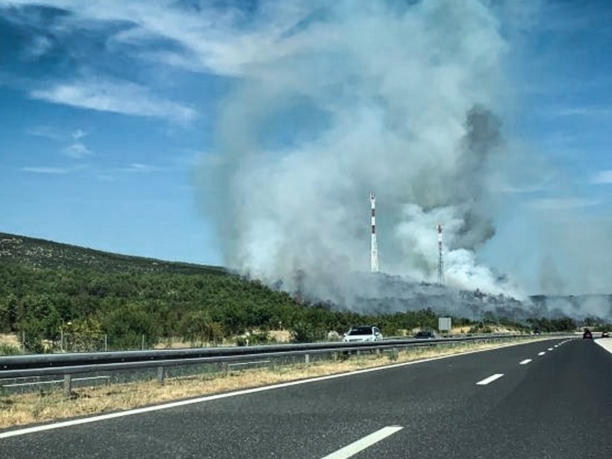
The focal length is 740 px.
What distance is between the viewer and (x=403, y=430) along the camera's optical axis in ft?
30.4

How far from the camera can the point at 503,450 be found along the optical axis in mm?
7822

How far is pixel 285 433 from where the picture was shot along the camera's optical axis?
8.94m

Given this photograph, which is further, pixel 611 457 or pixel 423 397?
pixel 423 397

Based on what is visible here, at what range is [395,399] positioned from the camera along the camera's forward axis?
1320 centimetres

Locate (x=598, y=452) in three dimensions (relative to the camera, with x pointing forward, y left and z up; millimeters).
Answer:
(7794, -3121, -2384)

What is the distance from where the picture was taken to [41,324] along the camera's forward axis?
5314 cm

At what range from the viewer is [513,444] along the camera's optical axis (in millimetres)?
8258

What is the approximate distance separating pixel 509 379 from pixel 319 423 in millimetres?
9947

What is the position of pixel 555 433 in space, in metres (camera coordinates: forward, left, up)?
(9.16, -3.12, -2.55)

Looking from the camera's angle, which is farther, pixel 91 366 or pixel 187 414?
pixel 91 366

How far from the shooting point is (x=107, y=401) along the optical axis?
505 inches

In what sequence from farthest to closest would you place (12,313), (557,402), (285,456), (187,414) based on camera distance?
(12,313) > (557,402) > (187,414) > (285,456)

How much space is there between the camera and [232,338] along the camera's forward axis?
61.7 m

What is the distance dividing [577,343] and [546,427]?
64452 mm

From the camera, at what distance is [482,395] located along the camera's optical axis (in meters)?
14.0

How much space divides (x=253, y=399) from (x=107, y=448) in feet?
17.9

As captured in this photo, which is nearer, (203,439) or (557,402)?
(203,439)

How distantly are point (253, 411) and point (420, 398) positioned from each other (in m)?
3.52

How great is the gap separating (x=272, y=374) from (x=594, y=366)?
42.0 feet

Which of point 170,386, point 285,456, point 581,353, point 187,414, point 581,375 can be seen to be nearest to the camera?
point 285,456

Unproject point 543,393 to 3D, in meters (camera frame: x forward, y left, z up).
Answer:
(14.47, -4.68, -3.25)

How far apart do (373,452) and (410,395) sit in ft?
21.3
